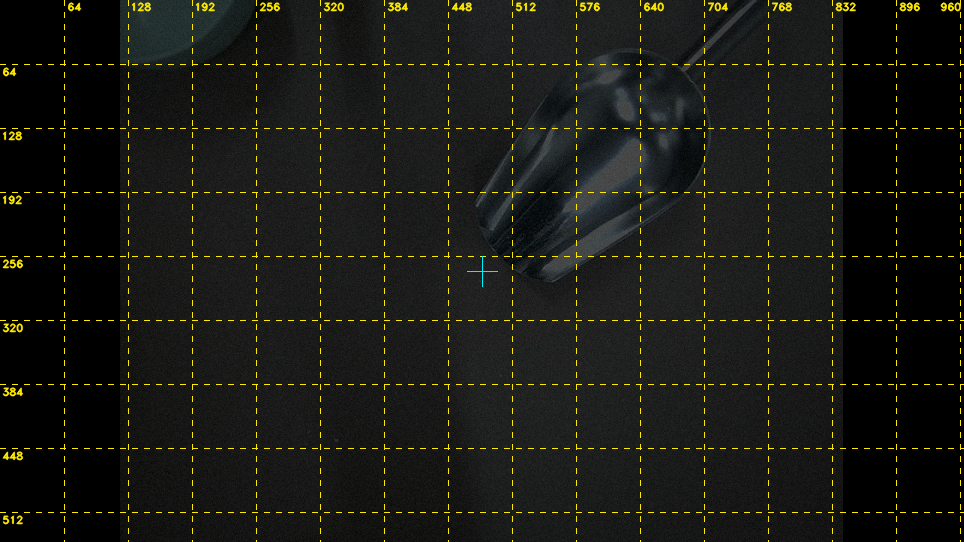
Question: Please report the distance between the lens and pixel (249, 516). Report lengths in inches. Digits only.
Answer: 13.9

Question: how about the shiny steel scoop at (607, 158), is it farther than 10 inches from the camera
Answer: Yes

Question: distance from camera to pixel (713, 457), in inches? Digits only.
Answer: 13.2

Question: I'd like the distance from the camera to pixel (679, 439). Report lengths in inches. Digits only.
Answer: 13.2

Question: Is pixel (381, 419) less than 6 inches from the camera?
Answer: No

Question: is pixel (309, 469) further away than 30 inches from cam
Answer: No

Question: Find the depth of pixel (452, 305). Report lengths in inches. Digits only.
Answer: 13.5

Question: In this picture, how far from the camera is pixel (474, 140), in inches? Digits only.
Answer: 13.5

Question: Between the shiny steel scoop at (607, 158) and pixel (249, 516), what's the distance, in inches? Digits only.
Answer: 13.1

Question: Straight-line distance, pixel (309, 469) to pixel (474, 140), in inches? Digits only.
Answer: 9.6

